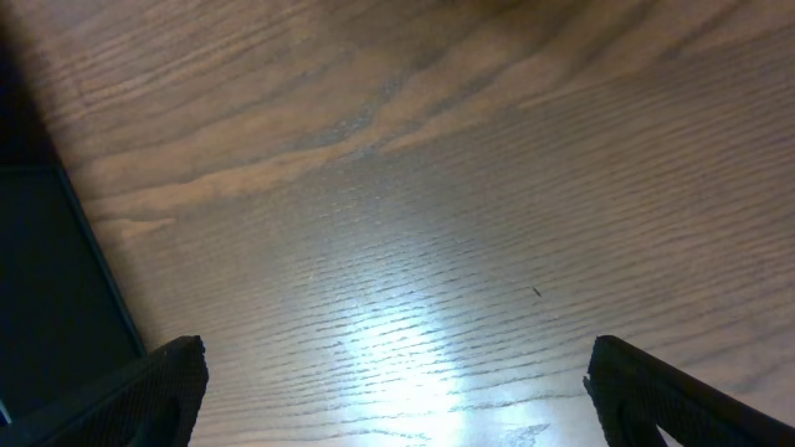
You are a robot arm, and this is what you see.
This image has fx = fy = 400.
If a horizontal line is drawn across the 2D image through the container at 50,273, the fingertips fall below it.
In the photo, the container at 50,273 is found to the left of the gripper.
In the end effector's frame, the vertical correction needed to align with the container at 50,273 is 0.052 m down.
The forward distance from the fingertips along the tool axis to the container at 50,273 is 0.124 m.
